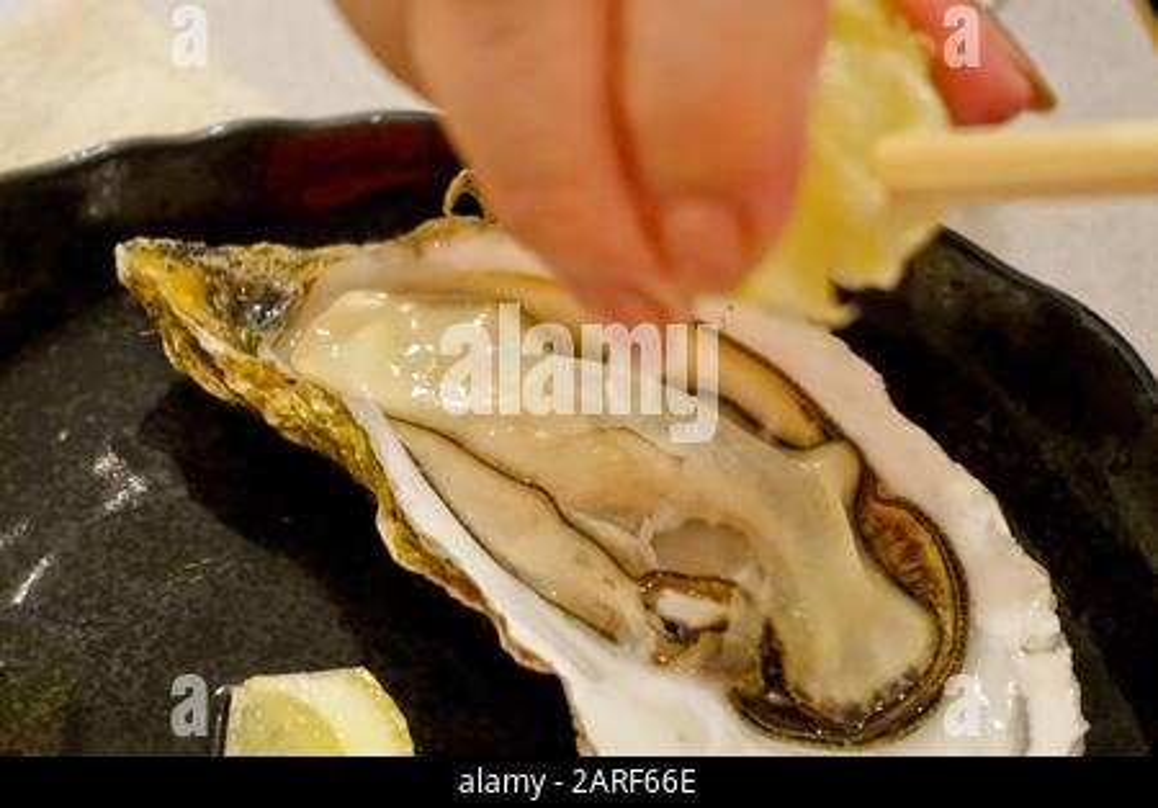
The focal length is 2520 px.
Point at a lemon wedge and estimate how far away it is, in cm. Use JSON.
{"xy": [315, 716], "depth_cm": 27.9}
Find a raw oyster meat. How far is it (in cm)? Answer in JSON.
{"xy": [644, 518], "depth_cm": 29.6}
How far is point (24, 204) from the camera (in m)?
0.315
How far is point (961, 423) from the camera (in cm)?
31.0
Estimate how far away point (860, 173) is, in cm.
23.1
